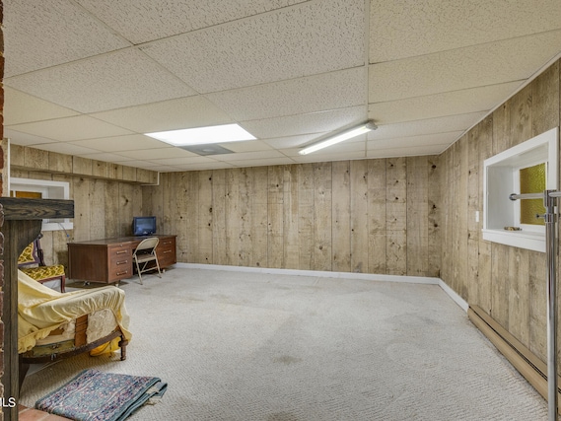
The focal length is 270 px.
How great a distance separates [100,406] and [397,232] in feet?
14.5

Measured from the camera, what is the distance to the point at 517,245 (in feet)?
6.90

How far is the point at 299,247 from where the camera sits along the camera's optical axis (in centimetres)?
526

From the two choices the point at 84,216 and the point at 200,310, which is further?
the point at 84,216

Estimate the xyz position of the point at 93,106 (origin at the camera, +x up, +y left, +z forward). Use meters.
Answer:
(0.88, 1.58, 2.32)

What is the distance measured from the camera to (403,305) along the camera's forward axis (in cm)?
352

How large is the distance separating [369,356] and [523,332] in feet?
3.86

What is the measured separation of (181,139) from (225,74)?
1878 mm

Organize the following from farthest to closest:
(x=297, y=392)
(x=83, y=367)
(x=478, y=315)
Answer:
(x=478, y=315) → (x=83, y=367) → (x=297, y=392)

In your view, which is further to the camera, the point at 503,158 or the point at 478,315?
the point at 478,315

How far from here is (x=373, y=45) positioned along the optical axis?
1.50m

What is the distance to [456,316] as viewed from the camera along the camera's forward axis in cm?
310

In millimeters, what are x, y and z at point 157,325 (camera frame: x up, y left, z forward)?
(-1237, 1320, 2945)

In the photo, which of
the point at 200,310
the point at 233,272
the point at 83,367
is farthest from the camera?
the point at 233,272

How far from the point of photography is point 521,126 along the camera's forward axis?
212 centimetres

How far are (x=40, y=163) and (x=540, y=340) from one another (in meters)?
5.85

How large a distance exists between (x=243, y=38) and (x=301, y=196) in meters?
3.91

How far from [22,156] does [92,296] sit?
2988mm

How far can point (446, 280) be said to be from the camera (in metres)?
4.12

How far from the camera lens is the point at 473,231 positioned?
3.06 metres

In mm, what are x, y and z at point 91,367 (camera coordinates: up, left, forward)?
(-1233, 1488, 2160)

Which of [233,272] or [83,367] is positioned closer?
[83,367]

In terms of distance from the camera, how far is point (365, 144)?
3.77 metres
